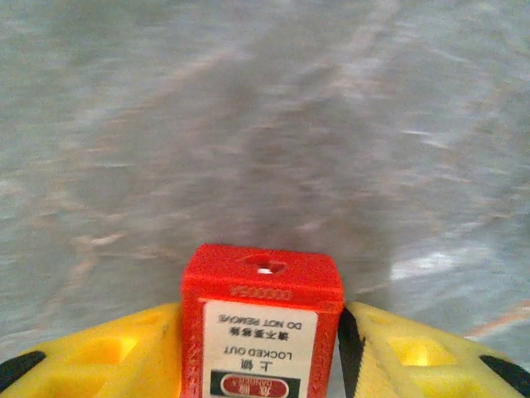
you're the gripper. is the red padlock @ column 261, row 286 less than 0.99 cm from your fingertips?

Nope.

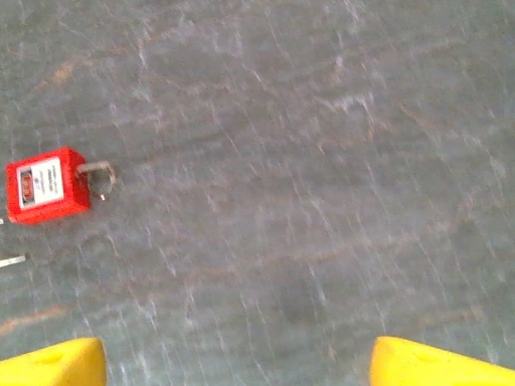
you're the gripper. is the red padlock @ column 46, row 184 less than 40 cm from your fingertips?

Yep.

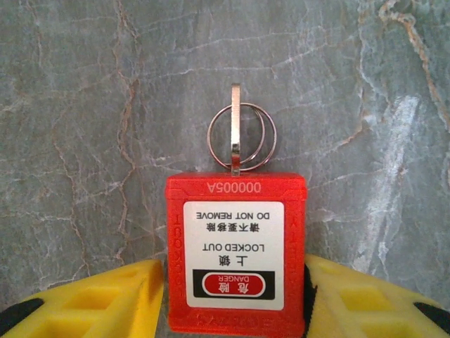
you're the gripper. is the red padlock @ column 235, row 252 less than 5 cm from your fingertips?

Yep.

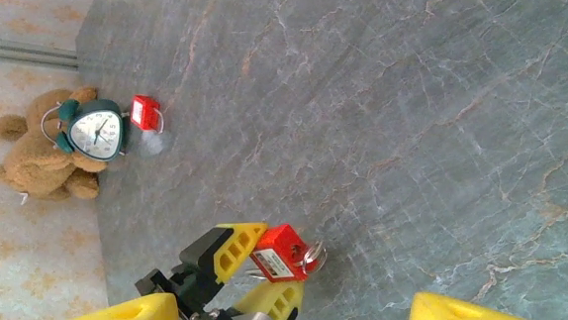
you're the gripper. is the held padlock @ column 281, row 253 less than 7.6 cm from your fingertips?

Nope.

